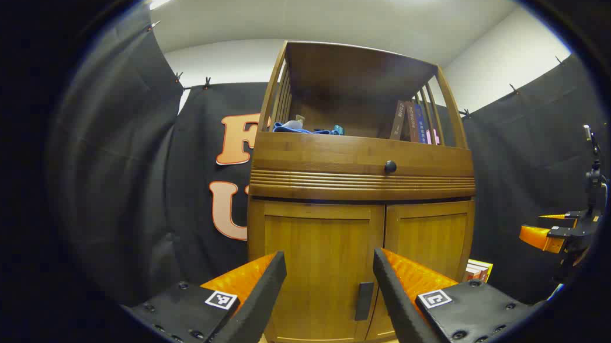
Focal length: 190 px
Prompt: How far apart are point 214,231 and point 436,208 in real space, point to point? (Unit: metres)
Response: 0.952 metres

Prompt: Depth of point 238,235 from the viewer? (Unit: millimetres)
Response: 832 millimetres

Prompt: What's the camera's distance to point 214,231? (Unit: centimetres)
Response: 84.0 centimetres

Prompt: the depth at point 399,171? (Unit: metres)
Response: 0.353 metres

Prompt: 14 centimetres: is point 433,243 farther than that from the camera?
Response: Yep

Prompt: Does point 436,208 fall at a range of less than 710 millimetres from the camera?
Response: Yep

